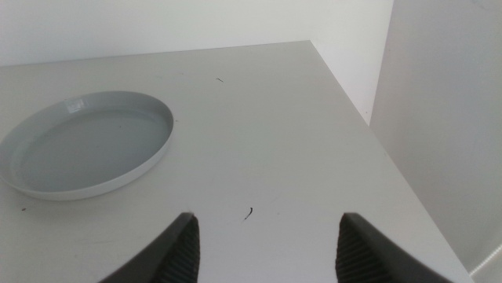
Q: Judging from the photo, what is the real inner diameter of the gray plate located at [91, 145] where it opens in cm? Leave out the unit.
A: 17.6
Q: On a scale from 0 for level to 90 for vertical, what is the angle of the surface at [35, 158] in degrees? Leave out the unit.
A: 1
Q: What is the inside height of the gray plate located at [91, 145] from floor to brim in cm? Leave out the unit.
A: 1.7
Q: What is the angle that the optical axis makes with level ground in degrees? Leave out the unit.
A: 38
